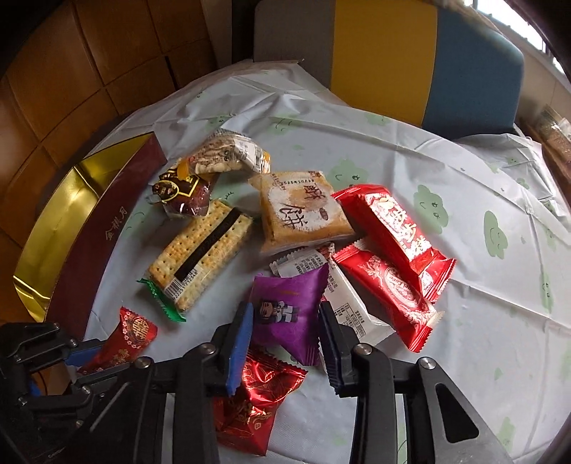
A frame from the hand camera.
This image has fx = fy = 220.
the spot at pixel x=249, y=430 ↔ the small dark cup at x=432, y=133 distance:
not in the image
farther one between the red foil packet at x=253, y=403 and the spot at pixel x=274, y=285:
the spot at pixel x=274, y=285
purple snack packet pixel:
x=289, y=314
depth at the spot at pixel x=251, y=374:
4.2 inches
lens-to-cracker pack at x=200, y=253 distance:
6.1 inches
